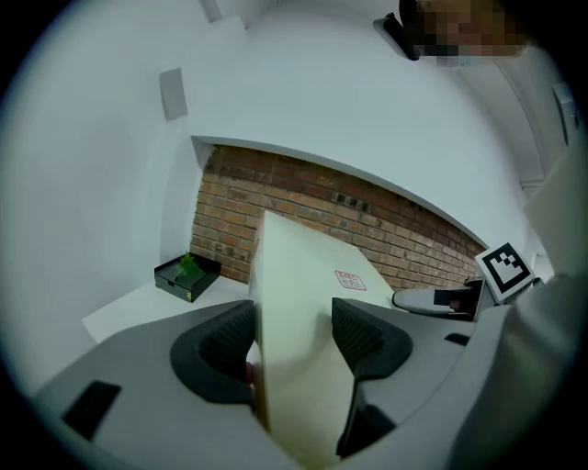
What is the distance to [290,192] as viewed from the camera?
0.682m

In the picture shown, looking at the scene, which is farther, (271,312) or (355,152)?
(355,152)

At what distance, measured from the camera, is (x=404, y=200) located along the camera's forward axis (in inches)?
26.86

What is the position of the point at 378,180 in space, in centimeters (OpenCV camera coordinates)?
(39.0, -24.6, 55.8)

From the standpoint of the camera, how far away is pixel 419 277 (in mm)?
737

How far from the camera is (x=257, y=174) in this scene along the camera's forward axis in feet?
2.200

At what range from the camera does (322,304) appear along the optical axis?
0.350 ft

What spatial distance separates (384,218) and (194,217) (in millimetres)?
1075

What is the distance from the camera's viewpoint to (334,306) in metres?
0.091

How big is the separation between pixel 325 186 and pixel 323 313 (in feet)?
2.186

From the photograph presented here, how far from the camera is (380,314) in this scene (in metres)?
0.060

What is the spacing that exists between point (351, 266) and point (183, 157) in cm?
79.9

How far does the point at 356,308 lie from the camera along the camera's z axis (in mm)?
71

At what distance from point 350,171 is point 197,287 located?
83.6 cm

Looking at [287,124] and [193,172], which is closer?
[287,124]

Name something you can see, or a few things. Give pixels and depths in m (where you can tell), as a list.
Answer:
- black tray [186, 274]: 0.518 m
- board [302, 274]: 0.123 m
- white table [128, 312]
- brick wall [367, 220]: 0.697 m

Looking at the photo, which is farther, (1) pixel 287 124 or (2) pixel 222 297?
(2) pixel 222 297

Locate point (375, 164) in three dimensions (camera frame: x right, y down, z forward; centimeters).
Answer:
(35.2, -29.9, 51.6)
